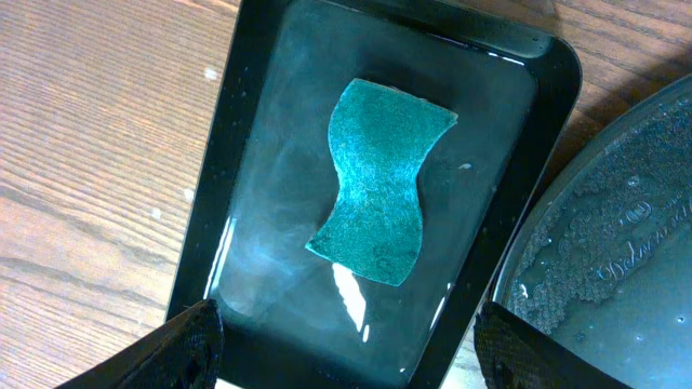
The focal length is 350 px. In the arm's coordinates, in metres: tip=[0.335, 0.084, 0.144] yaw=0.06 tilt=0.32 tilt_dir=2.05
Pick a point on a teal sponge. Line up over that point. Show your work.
Teal sponge: at (387, 125)
Where the gripper would land: (374, 218)
Gap right in the picture ~ 0.006 m
Gap up in the picture ~ 0.056 m
Picture right, in the arm's axes = (cos(yaw), sin(yaw)) = (cos(0.06), sin(0.06)) = (0.998, 0.060)
Picture up, in the arm's axes = (-sin(yaw), cos(yaw)) = (-0.060, 0.998)
Move = gap right * picture right + gap up * picture up = 0.006 * (0.998, 0.060) + 0.056 * (-0.060, 0.998) = (0.003, 0.056) m
Goal = tip + move = (0.335, 0.084) + (0.003, 0.056) = (0.338, 0.140) m
Distance to move = sqrt(0.003**2 + 0.056**2) = 0.056 m
Lined up before moving (within 0.02 m)? 0.056 >= 0.02, so no
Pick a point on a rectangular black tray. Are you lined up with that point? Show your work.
Rectangular black tray: at (328, 330)
Where the gripper would land: (374, 218)
Gap right in the picture ~ -0.036 m
Gap up in the picture ~ -0.097 m
Picture right, in the arm's axes = (cos(yaw), sin(yaw)) = (cos(0.06), sin(0.06)) = (0.998, 0.060)
Picture up, in the arm's axes = (-sin(yaw), cos(yaw)) = (-0.060, 0.998)
Move = gap right * picture right + gap up * picture up = -0.036 * (0.998, 0.060) + (-0.097) * (-0.060, 0.998) = (-0.030, -0.099) m
Goal = tip + move = (0.335, 0.084) + (-0.030, -0.099) = (0.305, -0.015) m
Distance to move = sqrt((-0.030)**2 + (-0.099)**2) = 0.103 m
Lined up (within 0.02 m)? 0.103 >= 0.02, so no
